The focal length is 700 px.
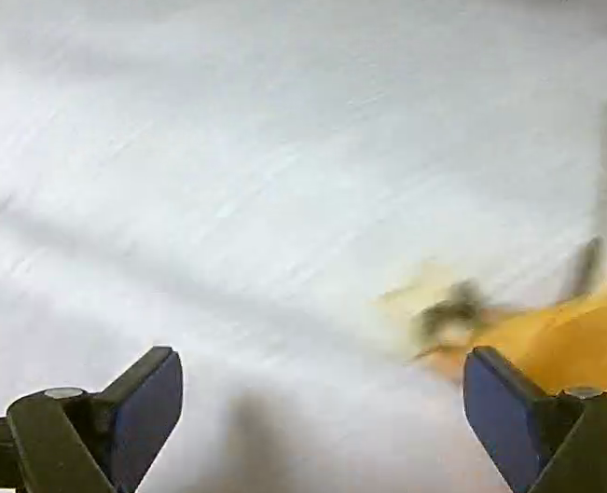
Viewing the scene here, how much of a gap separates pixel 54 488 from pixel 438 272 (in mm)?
145

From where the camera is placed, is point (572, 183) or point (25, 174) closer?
point (572, 183)

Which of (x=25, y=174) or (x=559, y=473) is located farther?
(x=25, y=174)

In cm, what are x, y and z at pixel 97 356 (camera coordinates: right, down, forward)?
(-6.1, 3.3, 20.1)

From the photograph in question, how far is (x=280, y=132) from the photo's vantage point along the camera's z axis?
232 millimetres

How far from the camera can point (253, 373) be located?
0.641ft

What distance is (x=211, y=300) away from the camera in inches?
8.26

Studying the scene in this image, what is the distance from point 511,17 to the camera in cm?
25.8

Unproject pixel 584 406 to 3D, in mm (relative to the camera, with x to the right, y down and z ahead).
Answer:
(41, 24, 95)

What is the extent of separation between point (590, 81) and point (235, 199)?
13.4 cm

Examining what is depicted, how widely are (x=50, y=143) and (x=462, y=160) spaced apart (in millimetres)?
148

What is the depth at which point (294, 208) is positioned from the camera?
0.717 ft

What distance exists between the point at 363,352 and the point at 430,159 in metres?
0.066

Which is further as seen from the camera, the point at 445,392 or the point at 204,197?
the point at 204,197

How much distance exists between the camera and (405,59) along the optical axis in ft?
0.806

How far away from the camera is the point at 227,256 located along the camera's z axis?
216mm

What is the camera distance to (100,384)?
19.5 centimetres
